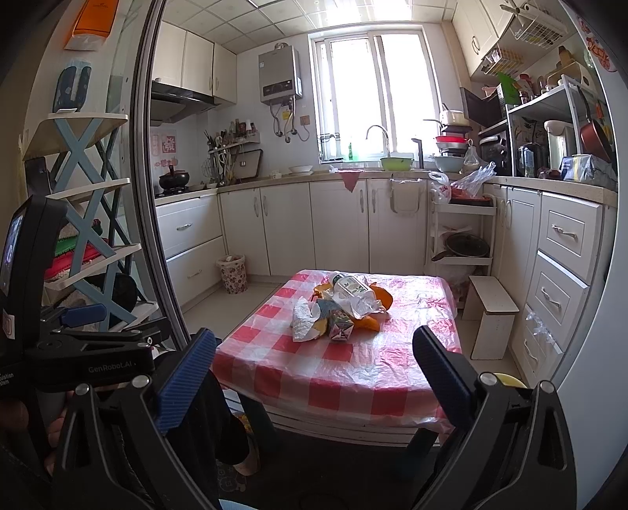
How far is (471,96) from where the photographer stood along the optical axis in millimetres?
1094

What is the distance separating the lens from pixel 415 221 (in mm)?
1342

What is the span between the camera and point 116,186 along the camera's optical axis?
0.39 m

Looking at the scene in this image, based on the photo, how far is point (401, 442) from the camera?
56.0cm

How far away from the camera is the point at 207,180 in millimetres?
2104

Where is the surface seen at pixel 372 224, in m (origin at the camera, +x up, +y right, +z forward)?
(0.232, 0.356, 1.442)

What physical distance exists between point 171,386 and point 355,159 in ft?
6.78

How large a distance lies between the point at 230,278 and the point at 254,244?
0.31 metres

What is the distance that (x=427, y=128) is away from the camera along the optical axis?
1545mm

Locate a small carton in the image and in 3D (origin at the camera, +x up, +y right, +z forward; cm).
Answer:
(339, 326), at (-12.5, 5.0, 46.5)

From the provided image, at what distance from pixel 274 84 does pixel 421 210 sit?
158.9 centimetres

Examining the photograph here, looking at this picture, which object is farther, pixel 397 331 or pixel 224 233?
pixel 224 233

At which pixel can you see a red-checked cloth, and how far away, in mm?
(333, 373), 390 mm

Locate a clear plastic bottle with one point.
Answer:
(351, 288)

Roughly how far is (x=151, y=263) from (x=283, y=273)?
1.19 metres

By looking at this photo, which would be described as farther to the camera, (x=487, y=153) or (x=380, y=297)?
(x=487, y=153)

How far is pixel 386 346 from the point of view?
0.45 meters

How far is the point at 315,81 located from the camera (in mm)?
1694

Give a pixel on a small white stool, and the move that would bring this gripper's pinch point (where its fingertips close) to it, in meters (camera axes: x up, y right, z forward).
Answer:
(492, 316), offset (-0.178, 0.711, 0.624)

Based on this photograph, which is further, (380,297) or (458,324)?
(458,324)

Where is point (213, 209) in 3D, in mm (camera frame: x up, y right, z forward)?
(403, -757, 1682)

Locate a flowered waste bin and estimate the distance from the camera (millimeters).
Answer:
(232, 274), 1678 millimeters
